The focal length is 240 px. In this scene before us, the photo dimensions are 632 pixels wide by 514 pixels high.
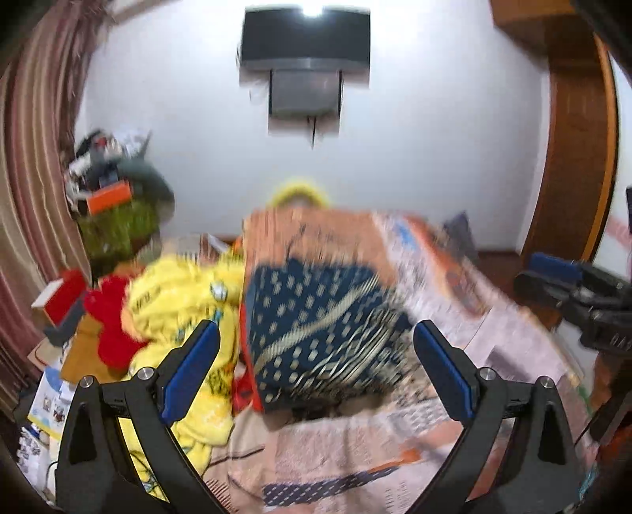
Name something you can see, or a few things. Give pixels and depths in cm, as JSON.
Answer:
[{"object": "crumpled yellow printed garment", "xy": [185, 300], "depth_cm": 43.7}]

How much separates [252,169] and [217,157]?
0.24 metres

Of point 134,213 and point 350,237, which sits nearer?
point 350,237

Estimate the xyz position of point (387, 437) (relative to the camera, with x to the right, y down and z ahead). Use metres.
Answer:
(0.101, 0.259, 0.262)

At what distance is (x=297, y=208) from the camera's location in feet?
2.63

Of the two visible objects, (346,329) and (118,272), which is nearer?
(346,329)

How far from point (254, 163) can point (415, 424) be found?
1.46 m

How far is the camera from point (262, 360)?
276mm

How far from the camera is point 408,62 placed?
41.98 inches

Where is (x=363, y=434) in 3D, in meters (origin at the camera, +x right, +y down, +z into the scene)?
(0.067, 0.259, 0.275)

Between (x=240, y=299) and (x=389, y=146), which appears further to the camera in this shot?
(x=389, y=146)

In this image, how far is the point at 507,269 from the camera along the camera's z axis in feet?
5.37

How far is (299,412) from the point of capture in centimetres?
33.7

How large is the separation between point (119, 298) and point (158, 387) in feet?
1.71

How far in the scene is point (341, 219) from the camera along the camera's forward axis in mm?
814

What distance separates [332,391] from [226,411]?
17.6 cm

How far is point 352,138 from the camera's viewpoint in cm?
132.8

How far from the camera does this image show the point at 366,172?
56.79 inches
